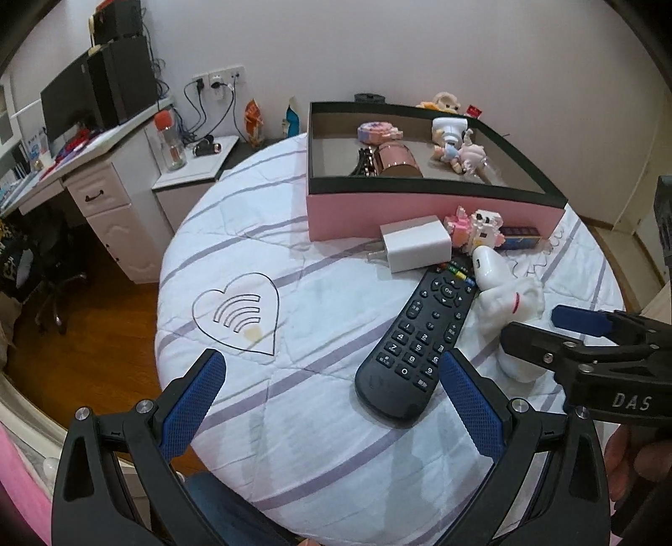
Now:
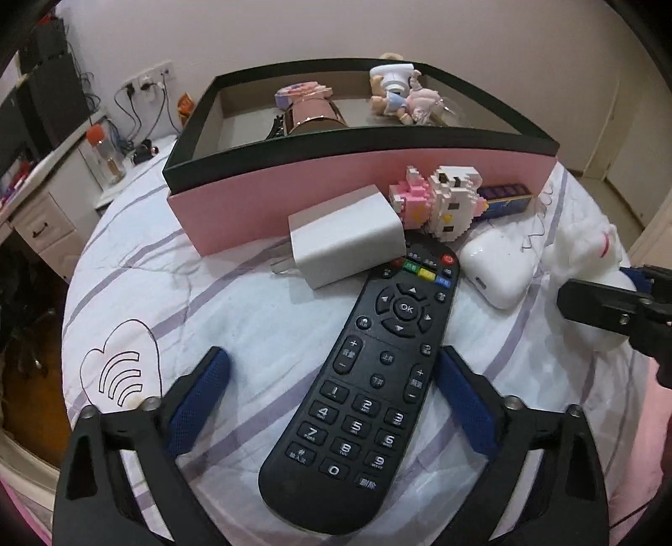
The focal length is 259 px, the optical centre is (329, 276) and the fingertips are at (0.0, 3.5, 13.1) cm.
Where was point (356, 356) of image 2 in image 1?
[419, 310]
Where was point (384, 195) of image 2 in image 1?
[441, 222]
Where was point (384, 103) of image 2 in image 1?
[442, 152]
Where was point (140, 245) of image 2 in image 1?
[259, 224]
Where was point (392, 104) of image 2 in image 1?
[448, 154]
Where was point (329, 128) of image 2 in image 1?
[412, 175]
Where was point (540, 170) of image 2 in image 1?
[550, 219]
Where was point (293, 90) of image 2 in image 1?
[373, 129]
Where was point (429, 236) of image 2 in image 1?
[464, 254]
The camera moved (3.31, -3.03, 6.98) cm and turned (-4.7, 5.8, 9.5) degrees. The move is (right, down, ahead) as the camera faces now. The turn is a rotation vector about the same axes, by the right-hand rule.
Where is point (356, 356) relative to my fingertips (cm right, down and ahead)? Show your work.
Same point in image 1: (419, 310)
Lens distortion: small
With the camera's turn undone = (419, 310) rotated by (4.7, -5.8, -9.5) degrees = (393, 275)
Disparity in y = 275 − 356 = -81 px
Pixels from centre = 275 − 276 = -1 px
Depth = (focal length × move down − pixels from centre × move ahead) / disparity = (259 × (-3.03) − (-1) × 6.98) / (-81) = (-784.77 − (-6.98)) / (-81) = -777.79 / (-81) = 9.6 cm
Right of the camera = (x − centre x) × depth / focal length = (356 − 329) × 9.6 / 259 = 1.0 cm
Down from the camera = (y − centre y) × depth / focal length = (356 − 276) × 9.6 / 259 = 3.0 cm
Offset = (right, down, depth) − fingertips = (1.0, 3.0, 9.6) − (0.0, 3.5, 13.1) = (1.0, -0.5, -3.5) cm
Is that point where the fingertips would close? maybe
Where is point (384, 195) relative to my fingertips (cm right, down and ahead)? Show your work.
Same point in image 1: (441, 222)
Lens distortion: too large to triangulate
Depth by eye ≈ 13.7 cm
Right of the camera ≈ 3.1 cm
Down from the camera ≈ -4.5 cm
Offset = (right, down, depth) − fingertips = (3.1, -4.5, 13.7) − (0.0, 3.5, 13.1) = (3.1, -8.0, 0.6) cm
Is that point where the fingertips would close? no
